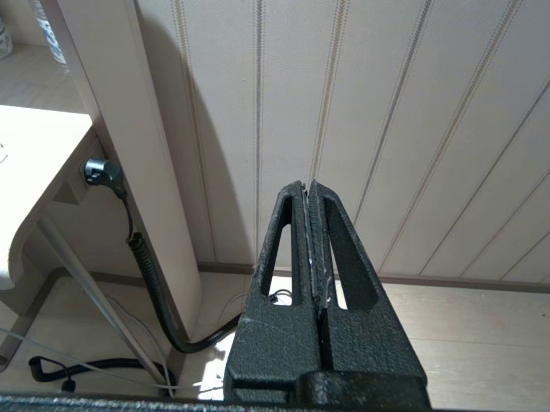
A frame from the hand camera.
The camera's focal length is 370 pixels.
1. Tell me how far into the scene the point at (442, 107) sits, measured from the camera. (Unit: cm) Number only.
69.3
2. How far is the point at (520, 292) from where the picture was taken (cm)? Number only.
116.9
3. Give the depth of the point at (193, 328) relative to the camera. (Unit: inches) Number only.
42.5
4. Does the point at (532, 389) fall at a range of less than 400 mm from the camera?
no
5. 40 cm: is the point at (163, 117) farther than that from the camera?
yes
